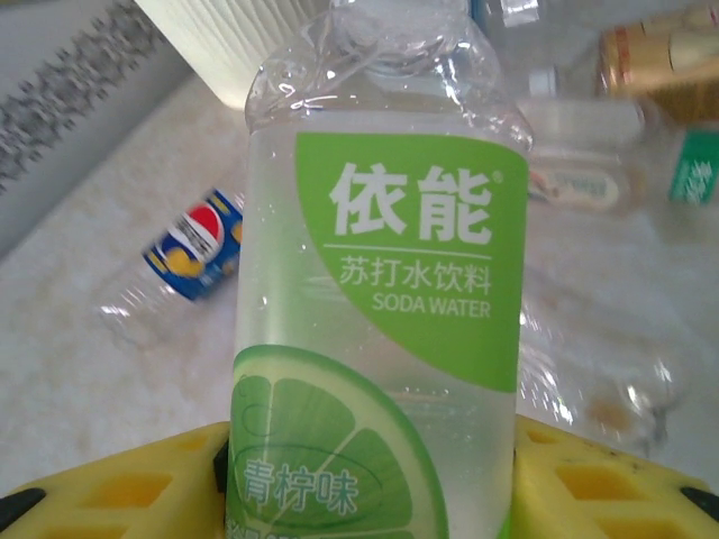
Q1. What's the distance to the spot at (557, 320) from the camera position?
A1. 26.0 cm

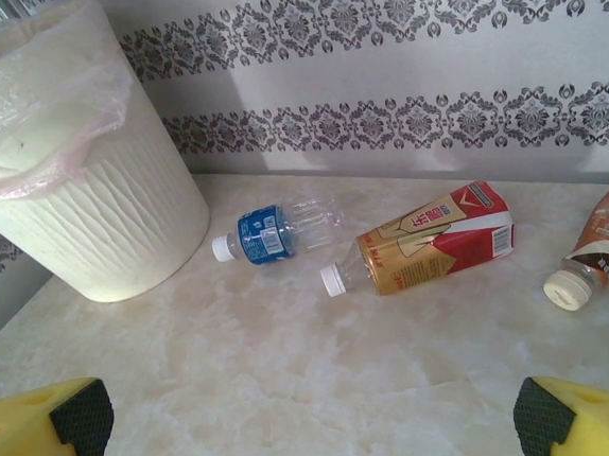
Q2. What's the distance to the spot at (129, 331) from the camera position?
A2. 50.8 cm

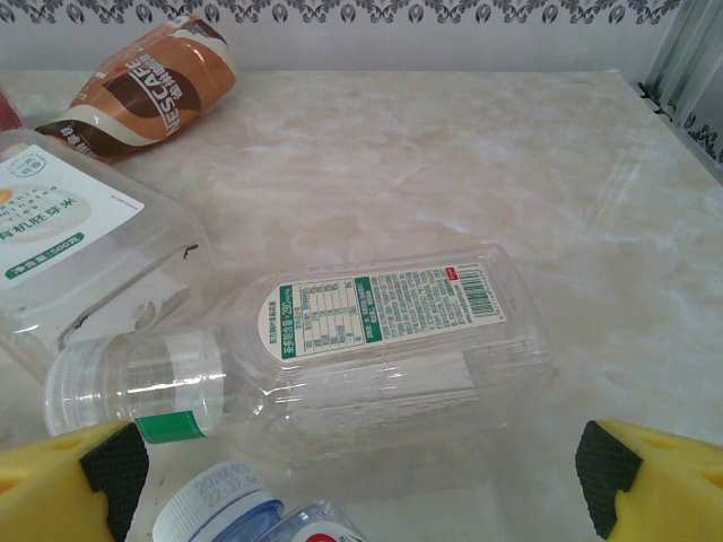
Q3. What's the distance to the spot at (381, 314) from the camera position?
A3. 14.1 cm

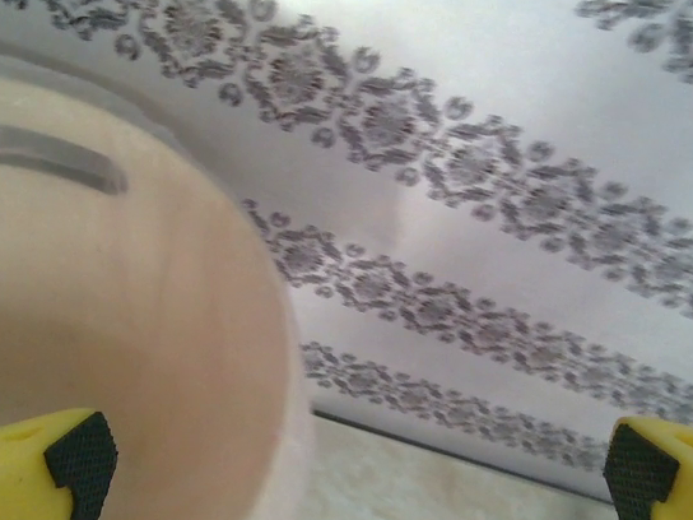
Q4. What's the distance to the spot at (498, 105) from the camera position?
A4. 28.2 cm

